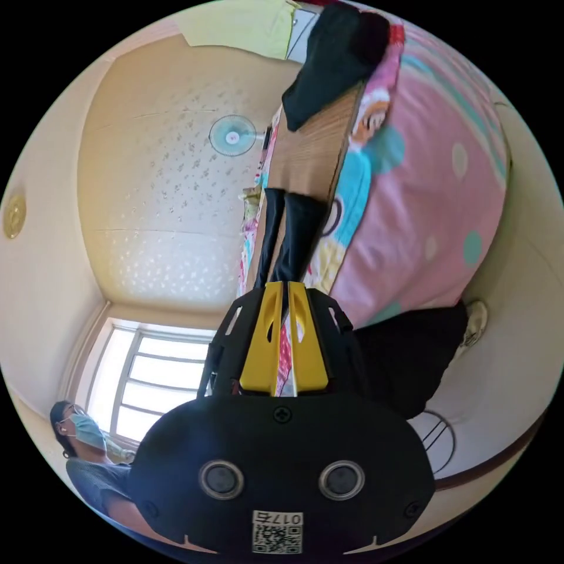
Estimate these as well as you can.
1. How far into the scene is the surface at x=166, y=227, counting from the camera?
4 ft.
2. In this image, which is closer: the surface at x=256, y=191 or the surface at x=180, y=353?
The surface at x=256, y=191.
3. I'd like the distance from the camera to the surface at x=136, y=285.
5 ft.
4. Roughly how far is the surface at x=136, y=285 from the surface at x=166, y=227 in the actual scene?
3 ft.
